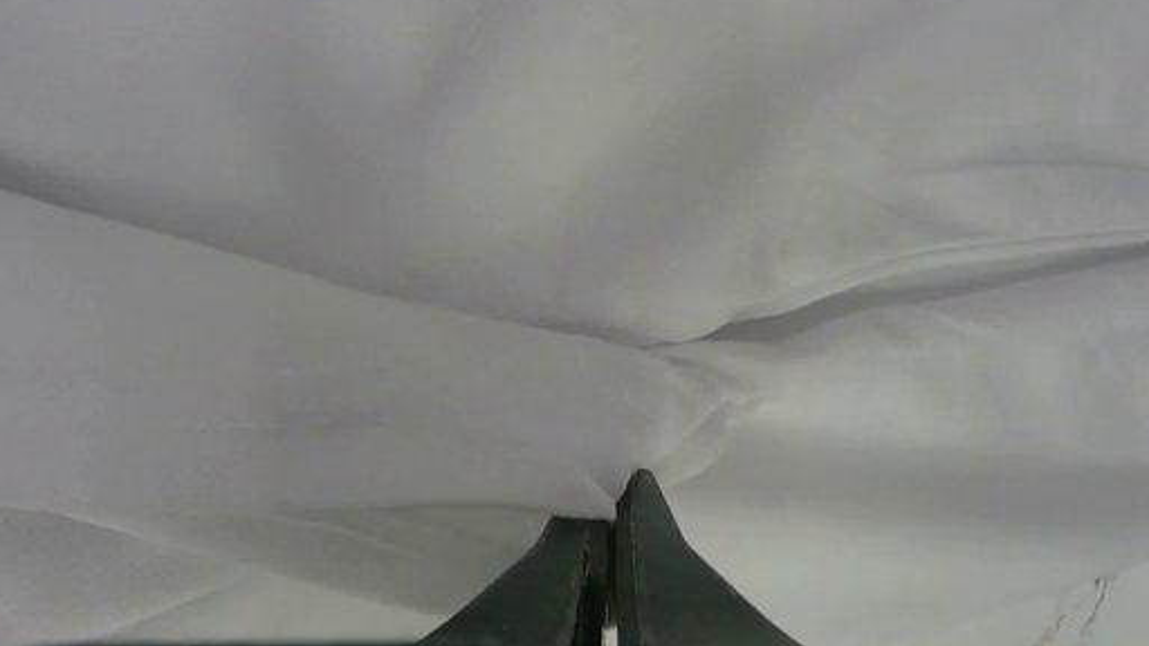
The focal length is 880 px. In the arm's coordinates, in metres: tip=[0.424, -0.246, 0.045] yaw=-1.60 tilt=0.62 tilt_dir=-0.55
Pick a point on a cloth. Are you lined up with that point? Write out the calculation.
Cloth: pixel (389, 194)
Going straight down, the gripper lands at: (576, 445)
Error right in the picture ≈ -0.030 m
Error up in the picture ≈ 0.048 m
Picture right, in the arm's axes = (cos(yaw), sin(yaw)) = (cos(-1.60), sin(-1.60)) = (-0.029, -1.000)
Picture up, in the arm's axes = (-sin(yaw), cos(yaw)) = (1.000, -0.029)
Move = error right × picture right + error up × picture up = -0.030 × (-0.029, -1.000) + 0.048 × (1.000, -0.029) = (0.049, 0.029) m
Target = tip + move = (0.424, -0.246) + (0.049, 0.029) = (0.473, -0.217) m
Distance to move = √(0.049² + 0.029²) = 0.057 m
Lined up (within 0.02 m)? 0.057 ≥ 0.02, so no
